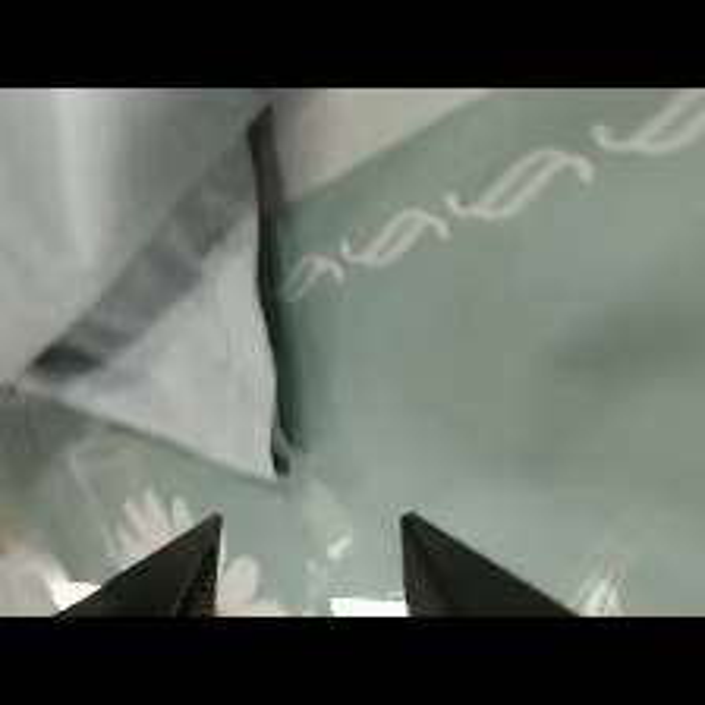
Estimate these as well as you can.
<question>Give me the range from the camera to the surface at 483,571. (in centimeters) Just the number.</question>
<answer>15.5</answer>
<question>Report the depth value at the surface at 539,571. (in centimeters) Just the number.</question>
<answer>17.2</answer>
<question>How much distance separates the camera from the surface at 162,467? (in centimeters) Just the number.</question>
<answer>27.6</answer>
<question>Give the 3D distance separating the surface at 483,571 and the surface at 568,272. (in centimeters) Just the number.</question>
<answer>6.5</answer>
